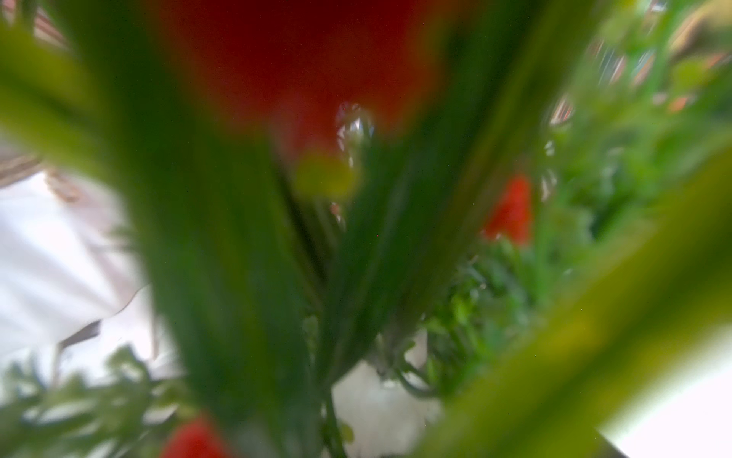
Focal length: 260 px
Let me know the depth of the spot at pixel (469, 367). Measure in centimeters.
About 8.6 centimeters from the camera.
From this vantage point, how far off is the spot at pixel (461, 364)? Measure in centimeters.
Somewhere near 11.2 centimeters.
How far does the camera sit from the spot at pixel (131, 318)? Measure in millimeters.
About 120 millimeters from the camera.
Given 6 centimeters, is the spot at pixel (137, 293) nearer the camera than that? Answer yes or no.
No
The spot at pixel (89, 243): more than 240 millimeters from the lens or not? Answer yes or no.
No
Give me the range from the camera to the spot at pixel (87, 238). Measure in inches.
The camera is 3.8 inches from the spot at pixel (87, 238).
